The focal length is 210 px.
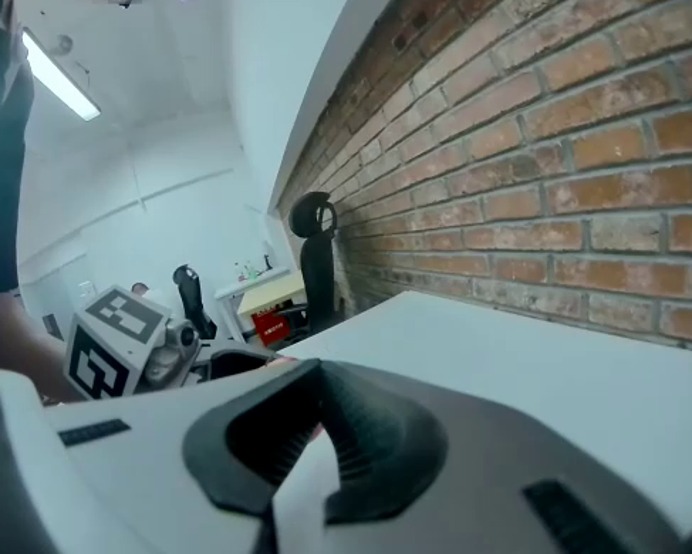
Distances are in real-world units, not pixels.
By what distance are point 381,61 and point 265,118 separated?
30.36 inches

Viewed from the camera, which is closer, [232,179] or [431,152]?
[431,152]

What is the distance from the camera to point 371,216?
27.05 inches

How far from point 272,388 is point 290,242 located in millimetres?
2245

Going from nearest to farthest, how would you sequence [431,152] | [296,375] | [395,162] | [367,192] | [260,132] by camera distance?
[296,375], [431,152], [395,162], [367,192], [260,132]

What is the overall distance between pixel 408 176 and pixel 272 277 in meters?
1.77

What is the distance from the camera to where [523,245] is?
312mm

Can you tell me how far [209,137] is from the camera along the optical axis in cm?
186.6

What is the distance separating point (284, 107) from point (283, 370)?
2.808 ft

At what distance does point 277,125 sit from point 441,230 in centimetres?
78.8

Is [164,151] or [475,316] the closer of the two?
[475,316]

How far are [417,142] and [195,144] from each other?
2.60 meters

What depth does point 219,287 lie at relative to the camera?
2086 mm

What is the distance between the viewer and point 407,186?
0.50 meters

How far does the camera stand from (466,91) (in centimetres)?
26.6

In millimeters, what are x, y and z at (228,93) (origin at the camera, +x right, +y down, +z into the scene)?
(-1259, -1986, 1652)

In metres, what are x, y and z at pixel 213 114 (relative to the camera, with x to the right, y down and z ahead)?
(-1.528, -1.888, 1.837)

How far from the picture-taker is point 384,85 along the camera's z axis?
39.5cm

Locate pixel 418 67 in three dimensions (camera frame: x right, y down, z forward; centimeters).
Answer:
(15.2, -40.8, 30.5)

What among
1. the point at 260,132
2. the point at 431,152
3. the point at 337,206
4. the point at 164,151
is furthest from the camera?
the point at 164,151

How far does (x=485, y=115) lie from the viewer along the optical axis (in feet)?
0.87

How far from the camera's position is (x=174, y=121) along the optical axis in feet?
5.46

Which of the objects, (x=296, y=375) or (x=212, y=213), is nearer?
(x=296, y=375)
